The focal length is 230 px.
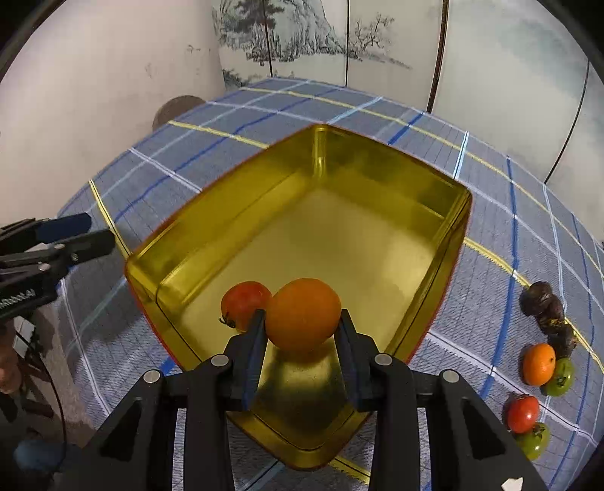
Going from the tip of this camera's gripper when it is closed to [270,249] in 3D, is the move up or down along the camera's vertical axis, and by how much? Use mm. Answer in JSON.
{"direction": "up", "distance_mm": 42}

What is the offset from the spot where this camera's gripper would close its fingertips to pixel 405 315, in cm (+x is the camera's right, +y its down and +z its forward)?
(7.6, 0.7, 2.4)

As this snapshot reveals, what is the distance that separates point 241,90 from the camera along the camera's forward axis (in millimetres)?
471

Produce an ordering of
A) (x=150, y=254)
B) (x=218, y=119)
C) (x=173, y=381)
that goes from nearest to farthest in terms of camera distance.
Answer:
(x=173, y=381), (x=150, y=254), (x=218, y=119)

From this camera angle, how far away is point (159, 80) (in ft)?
3.21

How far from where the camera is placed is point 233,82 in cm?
126.6

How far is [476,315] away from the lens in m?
0.15

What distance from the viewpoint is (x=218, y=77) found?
1260mm

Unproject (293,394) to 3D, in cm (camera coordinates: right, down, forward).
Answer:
(-0.4, 8.8, 12.9)

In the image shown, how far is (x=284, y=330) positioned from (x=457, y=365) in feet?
0.44

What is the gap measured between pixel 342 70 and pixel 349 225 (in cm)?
106.8

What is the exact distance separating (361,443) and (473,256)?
0.19m

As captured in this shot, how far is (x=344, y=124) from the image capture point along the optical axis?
319 mm

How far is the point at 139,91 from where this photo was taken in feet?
3.03

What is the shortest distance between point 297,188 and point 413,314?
16.1 centimetres

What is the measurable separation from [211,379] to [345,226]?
0.549ft

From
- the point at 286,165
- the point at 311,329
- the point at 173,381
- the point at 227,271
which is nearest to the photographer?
the point at 173,381

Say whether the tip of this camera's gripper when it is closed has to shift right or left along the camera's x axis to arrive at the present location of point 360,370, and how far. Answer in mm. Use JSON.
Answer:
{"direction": "right", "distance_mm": 20}

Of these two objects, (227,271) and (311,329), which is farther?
(227,271)

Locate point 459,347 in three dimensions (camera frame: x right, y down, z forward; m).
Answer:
(0.120, 0.068, 0.135)

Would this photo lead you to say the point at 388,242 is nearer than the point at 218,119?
Yes

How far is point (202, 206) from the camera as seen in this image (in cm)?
17.1

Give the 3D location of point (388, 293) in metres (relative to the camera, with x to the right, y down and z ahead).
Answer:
(0.066, 0.028, 0.164)

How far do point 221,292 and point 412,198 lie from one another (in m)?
0.20

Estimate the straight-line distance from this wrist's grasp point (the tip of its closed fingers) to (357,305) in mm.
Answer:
51

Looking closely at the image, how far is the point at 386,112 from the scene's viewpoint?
1.171ft

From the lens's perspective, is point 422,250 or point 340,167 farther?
point 340,167
